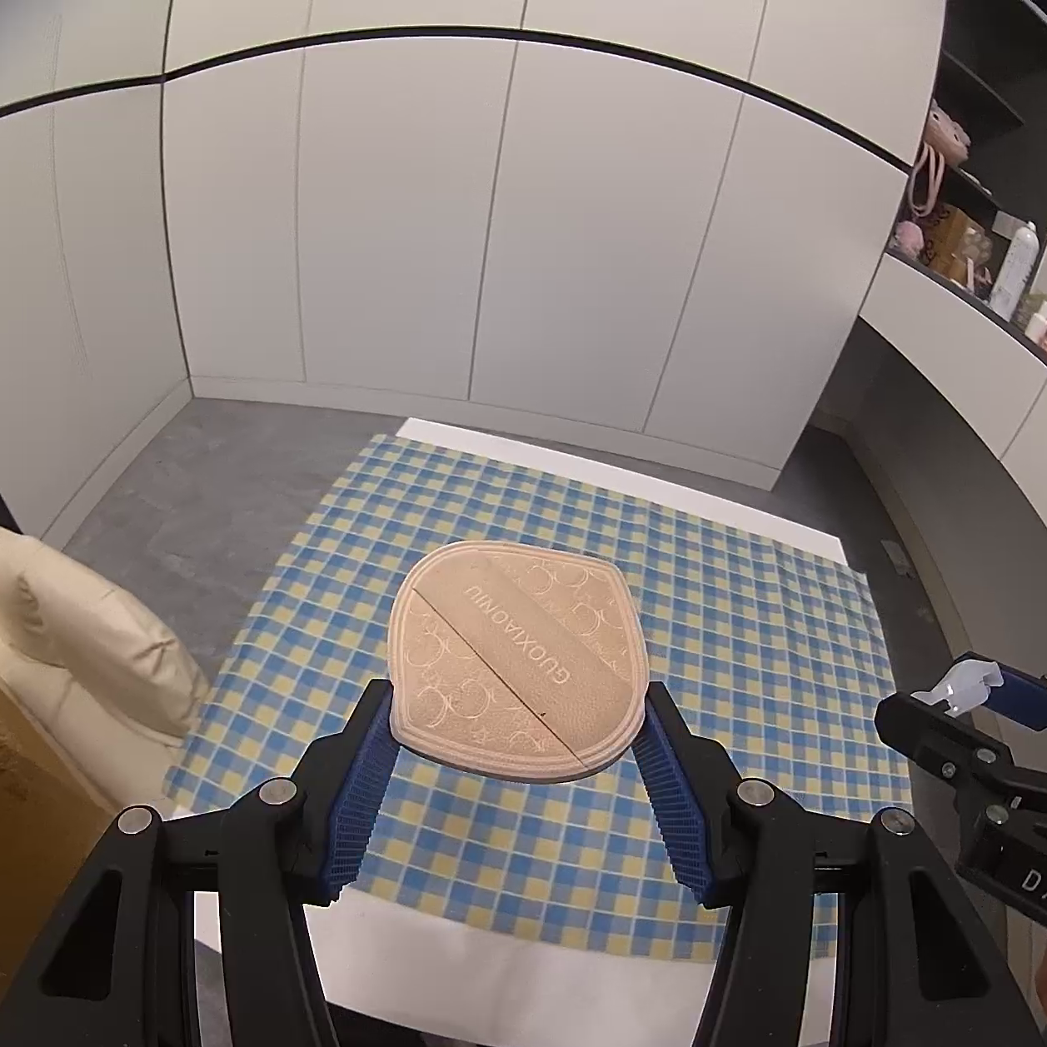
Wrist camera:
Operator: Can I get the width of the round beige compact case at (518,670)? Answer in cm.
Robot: 6.2 centimeters.
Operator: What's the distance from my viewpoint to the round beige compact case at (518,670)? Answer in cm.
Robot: 11.4 centimeters.
